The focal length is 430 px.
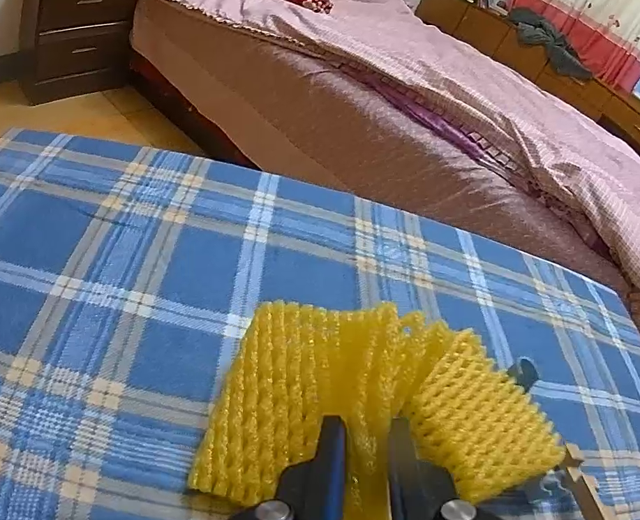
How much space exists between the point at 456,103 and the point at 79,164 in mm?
777

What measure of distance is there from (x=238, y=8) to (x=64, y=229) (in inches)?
46.04

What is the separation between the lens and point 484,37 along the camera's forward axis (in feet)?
9.126

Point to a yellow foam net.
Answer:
(264, 410)

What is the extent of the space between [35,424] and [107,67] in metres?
1.682

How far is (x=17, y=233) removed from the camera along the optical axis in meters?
0.185

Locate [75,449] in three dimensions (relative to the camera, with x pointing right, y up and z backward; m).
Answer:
(-0.090, -0.063, -0.124)

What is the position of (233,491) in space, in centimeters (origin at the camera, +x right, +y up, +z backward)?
(-3.1, -7.5, -12.5)

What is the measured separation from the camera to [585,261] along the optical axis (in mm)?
688

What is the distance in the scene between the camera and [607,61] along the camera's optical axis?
2.422m

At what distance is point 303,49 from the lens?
0.982 meters

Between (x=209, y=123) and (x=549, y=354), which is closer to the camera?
(x=549, y=354)

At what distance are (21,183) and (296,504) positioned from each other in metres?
0.243

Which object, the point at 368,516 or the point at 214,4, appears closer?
the point at 368,516

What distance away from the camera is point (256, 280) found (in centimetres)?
21.5

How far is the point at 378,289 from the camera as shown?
24.1 cm

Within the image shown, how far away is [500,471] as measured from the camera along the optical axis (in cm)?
14.5

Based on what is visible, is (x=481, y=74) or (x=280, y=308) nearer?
(x=280, y=308)
